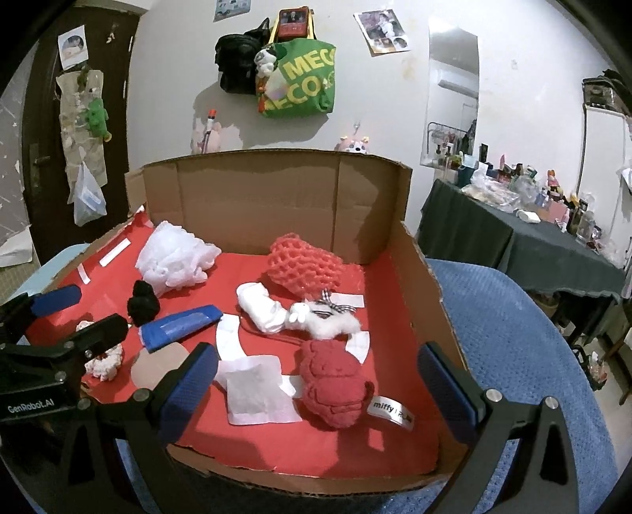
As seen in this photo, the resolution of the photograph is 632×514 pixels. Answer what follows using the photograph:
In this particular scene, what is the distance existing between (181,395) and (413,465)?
13.3cm

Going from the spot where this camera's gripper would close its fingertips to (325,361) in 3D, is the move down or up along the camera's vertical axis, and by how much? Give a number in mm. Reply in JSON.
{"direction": "down", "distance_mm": 19}

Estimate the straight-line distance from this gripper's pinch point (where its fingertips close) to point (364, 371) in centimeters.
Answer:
7.2

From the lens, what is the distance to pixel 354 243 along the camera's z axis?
295 millimetres

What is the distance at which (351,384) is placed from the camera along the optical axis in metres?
0.135

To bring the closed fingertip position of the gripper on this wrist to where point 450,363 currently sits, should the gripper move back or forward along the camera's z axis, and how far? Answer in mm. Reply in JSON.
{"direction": "back", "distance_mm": 48}

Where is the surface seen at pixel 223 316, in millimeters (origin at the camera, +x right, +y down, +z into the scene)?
(-88, 39, 215)

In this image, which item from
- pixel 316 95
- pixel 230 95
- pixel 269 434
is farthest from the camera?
pixel 230 95

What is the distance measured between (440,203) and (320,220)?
943 mm

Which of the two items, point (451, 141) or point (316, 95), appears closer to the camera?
point (316, 95)

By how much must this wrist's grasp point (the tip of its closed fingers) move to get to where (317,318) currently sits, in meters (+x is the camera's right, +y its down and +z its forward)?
(0.000, -0.001, 0.063)

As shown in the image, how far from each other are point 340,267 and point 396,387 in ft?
0.412

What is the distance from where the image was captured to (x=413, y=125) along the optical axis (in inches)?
36.80

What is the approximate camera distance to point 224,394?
0.150 metres

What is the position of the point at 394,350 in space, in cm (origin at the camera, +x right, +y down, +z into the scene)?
(6.2, 6.2, 18.2)

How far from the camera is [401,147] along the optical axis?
1.002m

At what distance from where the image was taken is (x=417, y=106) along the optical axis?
876 millimetres

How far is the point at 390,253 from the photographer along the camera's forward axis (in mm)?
276

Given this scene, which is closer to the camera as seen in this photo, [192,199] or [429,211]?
[192,199]

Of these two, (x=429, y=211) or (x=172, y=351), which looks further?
(x=429, y=211)

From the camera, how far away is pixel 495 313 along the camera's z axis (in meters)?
0.241

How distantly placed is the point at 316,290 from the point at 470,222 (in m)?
0.768

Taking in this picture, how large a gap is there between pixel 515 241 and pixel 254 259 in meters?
0.668

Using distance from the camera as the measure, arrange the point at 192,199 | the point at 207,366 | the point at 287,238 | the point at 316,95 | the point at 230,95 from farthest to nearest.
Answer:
the point at 230,95, the point at 316,95, the point at 192,199, the point at 287,238, the point at 207,366

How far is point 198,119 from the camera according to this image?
0.978 m

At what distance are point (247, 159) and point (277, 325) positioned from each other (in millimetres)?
191

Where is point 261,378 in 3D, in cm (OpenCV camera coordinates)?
(-3.8, 7.3, 15.5)
